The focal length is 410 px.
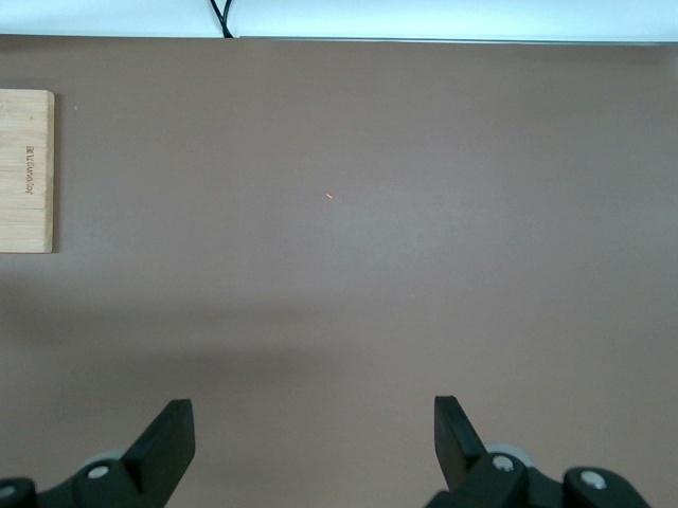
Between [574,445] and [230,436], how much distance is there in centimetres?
52.4

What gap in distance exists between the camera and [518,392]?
62.0cm

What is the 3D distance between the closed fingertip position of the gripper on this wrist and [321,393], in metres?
0.47

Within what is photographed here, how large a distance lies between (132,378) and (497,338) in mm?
552

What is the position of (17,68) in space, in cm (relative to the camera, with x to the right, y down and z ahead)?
(-48.4, -28.0, 60.8)

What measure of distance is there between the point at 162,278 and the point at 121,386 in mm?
173

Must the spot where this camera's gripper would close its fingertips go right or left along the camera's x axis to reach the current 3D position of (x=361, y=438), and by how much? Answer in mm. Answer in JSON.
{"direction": "right", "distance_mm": 41}

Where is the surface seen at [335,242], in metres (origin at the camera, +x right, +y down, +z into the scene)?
(-0.010, -0.019, 0.616)

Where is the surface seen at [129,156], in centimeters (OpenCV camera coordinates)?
(-31.8, -14.9, 61.0)

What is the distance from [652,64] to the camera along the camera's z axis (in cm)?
62.7

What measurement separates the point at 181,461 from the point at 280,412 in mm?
504

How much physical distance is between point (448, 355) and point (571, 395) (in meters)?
0.20

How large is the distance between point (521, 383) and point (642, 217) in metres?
0.32

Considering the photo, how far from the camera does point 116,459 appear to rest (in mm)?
110

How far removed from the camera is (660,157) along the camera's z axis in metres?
0.63

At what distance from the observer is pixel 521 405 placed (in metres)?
0.62

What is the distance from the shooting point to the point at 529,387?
0.62 meters

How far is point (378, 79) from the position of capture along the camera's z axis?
2.030 feet

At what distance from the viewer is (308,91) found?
61.7 centimetres

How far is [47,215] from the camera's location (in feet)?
1.96

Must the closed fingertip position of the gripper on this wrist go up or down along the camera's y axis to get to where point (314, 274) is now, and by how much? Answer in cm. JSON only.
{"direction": "up", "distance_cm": 3.1}

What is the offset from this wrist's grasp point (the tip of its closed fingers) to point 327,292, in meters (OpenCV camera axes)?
(-0.010, -0.004, 0.452)
